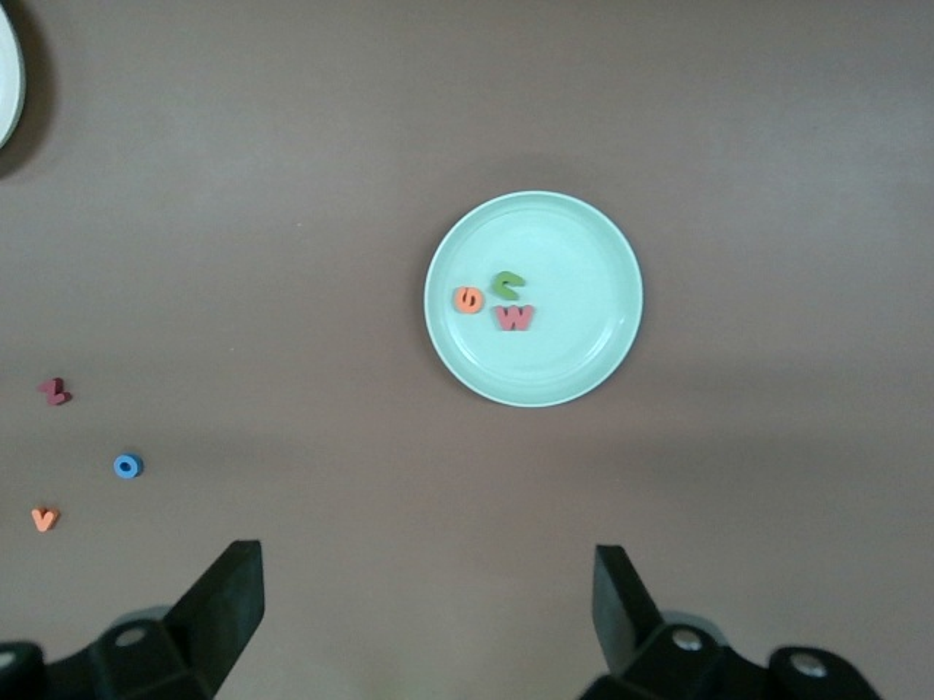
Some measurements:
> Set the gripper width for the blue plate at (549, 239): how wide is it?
19.8 centimeters
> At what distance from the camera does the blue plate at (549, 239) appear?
52.5 centimeters
